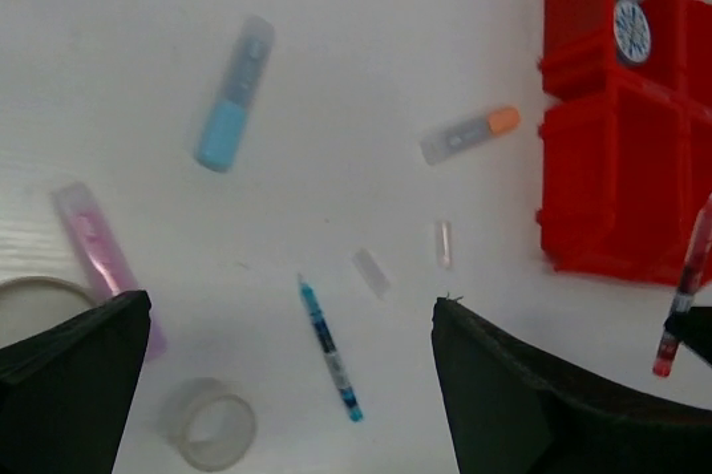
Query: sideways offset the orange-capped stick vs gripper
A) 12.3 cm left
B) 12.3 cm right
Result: B
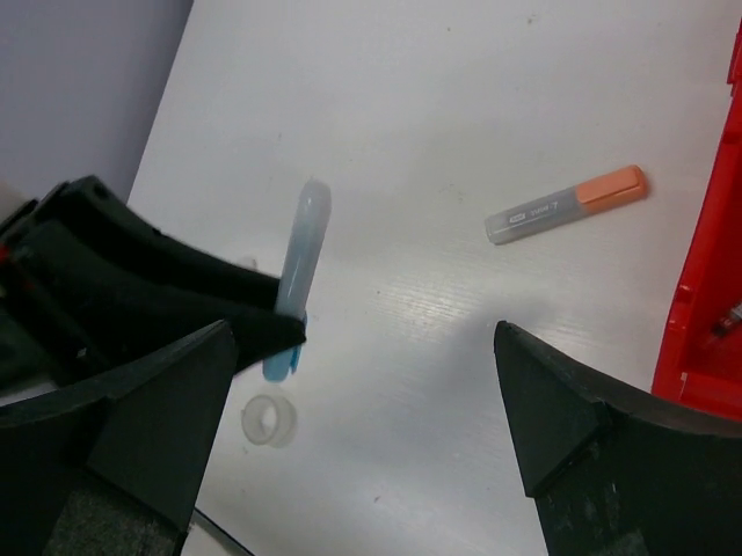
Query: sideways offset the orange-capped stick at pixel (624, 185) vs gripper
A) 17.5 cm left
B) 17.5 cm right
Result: B
